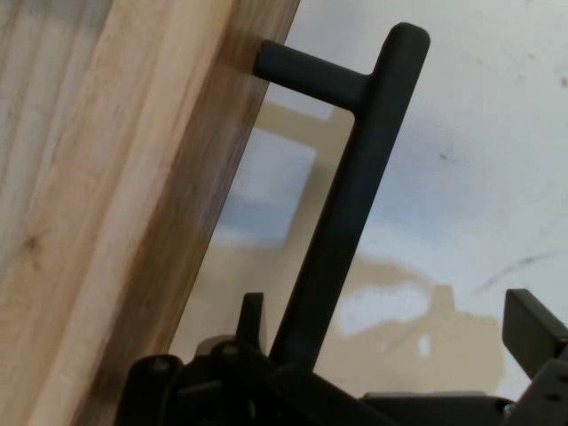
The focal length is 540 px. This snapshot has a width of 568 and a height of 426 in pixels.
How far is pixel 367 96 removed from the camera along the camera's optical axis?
162mm

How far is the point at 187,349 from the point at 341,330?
0.072 metres

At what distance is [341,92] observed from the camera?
0.164 m

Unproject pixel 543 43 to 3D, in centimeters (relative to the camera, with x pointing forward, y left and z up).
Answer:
(25.7, -12.3, 8.0)

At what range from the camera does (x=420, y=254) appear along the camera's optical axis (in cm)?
25.1

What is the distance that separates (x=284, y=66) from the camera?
6.48 inches

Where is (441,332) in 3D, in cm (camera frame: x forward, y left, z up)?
(24.8, -7.2, -5.5)

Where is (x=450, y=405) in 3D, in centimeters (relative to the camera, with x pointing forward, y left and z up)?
(10.6, -3.2, -3.8)

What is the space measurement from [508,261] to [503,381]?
0.178 ft

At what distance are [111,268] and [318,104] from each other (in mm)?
171

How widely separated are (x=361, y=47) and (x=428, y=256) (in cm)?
10.5

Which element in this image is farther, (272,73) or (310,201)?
(310,201)

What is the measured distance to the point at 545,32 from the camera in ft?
0.844

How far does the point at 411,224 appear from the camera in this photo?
0.252 metres

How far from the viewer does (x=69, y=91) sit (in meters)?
0.246

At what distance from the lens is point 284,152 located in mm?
258

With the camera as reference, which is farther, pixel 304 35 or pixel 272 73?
pixel 304 35

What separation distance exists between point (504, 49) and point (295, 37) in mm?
100

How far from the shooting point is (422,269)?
25.0 cm

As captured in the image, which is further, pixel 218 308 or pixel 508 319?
pixel 218 308

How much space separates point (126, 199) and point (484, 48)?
0.210m
